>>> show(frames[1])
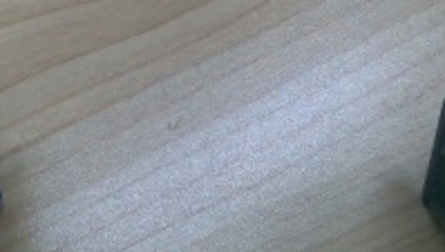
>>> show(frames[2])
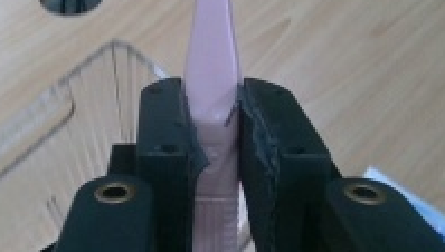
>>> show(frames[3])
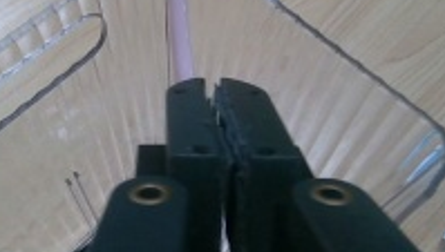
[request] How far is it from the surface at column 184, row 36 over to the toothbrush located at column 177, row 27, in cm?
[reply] 0.3 centimetres.
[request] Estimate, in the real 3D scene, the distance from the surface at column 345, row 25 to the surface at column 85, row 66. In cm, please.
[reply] 17.6 centimetres.
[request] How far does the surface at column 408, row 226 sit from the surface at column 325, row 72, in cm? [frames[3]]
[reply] 11.8 centimetres.
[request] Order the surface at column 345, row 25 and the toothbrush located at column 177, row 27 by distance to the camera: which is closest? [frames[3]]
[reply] The toothbrush located at column 177, row 27.
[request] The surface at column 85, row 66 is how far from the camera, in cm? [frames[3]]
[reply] 13.2 centimetres.
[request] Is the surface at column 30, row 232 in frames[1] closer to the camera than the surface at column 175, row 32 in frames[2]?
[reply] Yes.
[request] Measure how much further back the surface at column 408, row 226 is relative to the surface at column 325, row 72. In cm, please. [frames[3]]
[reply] 9.0 centimetres.
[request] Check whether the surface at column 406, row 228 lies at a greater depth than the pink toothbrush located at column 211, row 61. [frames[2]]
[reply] No.
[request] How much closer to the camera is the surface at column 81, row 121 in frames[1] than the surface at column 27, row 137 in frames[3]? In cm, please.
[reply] 2.3 centimetres.
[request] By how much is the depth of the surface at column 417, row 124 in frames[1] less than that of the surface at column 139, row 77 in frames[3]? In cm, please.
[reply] 3.8 centimetres.
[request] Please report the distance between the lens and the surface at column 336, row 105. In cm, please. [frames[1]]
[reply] 11.4 centimetres.
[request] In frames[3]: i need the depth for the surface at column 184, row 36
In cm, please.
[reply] 13.8 centimetres.
